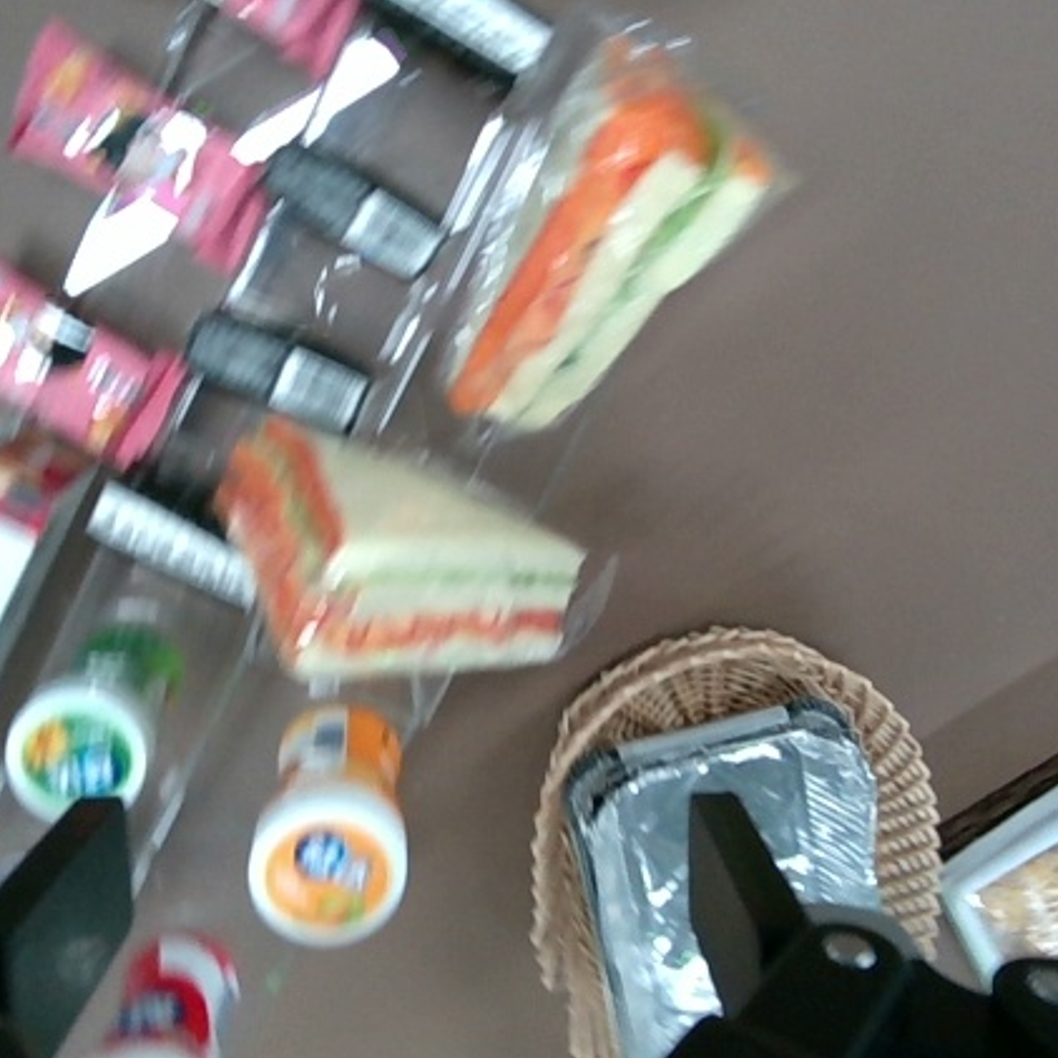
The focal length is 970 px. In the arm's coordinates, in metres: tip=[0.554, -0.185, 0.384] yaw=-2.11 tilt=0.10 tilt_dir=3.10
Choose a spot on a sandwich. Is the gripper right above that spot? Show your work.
Sandwich: at (393, 571)
Going straight down, the gripper lands at: (425, 520)
Gap right in the image ≈ -0.010 m
Gap up in the image ≈ -0.008 m
Image right, in the arm's axes = (cos(yaw), sin(yaw)) = (cos(-2.11), sin(-2.11)) = (-0.513, -0.858)
Image up, in the arm's axes = (-sin(yaw), cos(yaw)) = (0.858, -0.513)
Move = gap right * image right + gap up * image up = -0.010 * (-0.513, -0.858) + (-0.008) * (0.858, -0.513) = (-0.002, 0.013) m
New position = tip + move = (0.554, -0.185) + (-0.002, 0.013) = (0.552, -0.172) m
Length of the move = sqrt((-0.002)^2 + 0.013^2) = 0.013 m
Lined up (within 0.02 m)? 0.013 < 0.02, so yes
